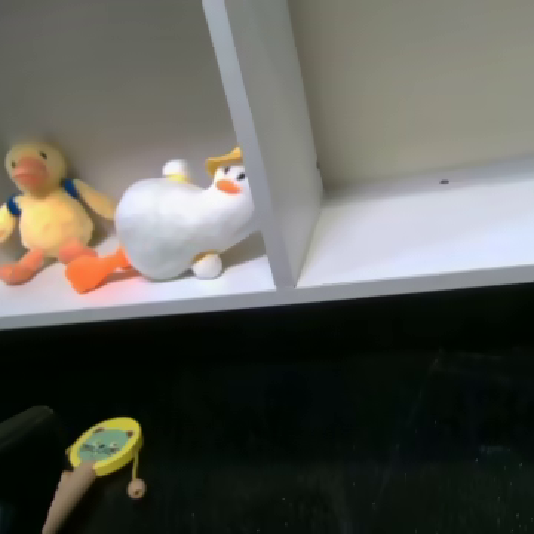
How far ahead of the fingertips, along the gripper's axis, is the rattle drum at (100,456)? Round it.

Close to 12 centimetres.

distance left right from fingers to the rattle drum at (100,456)? Round it.

It comes to 14 centimetres left.

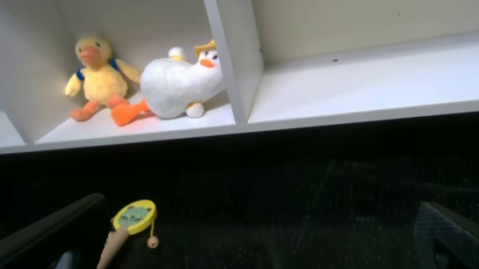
How far ahead of the fingertips, along the gripper's axis, is the yellow plush duck at (97,76)? Round it.

Close to 30 centimetres.

distance left right from fingers to the yellow plush duck at (97,76)? Round it.

It comes to 24 centimetres left.

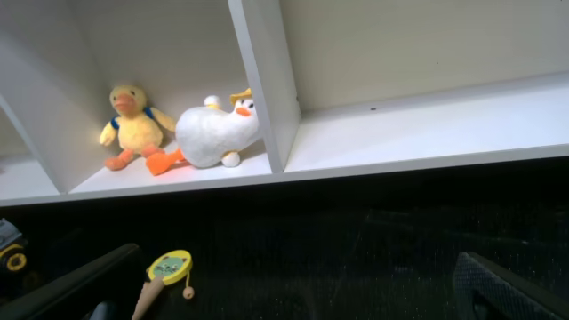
How far ahead of the fingertips, along the gripper's axis, is the duck at (132,125)? Round it.

Close to 30 centimetres.

distance left right from fingers to the duck at (132,125)? Round it.

It comes to 24 centimetres left.

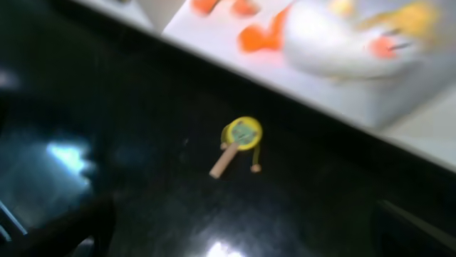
How far ahead of the fingertips, along the gripper's axis, is the rattle drum at (239,139)? Round it.

Close to 23 centimetres.

